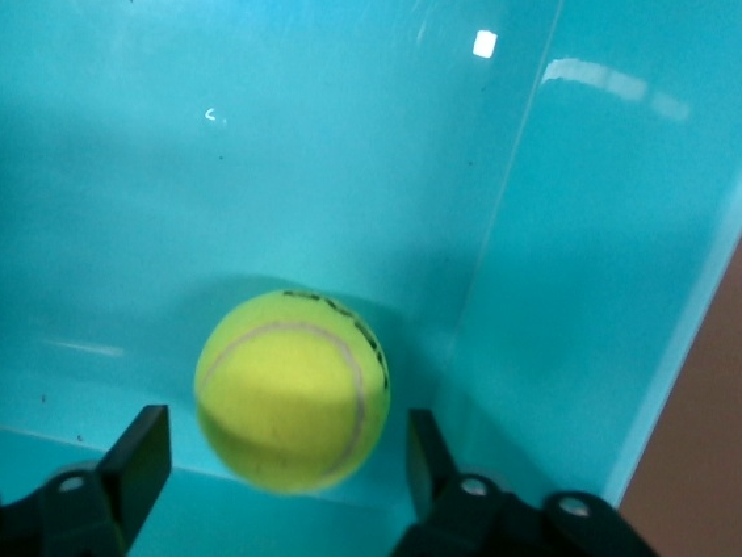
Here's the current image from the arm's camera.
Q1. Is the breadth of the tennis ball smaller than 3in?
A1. yep

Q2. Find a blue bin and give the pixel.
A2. (x=166, y=124)

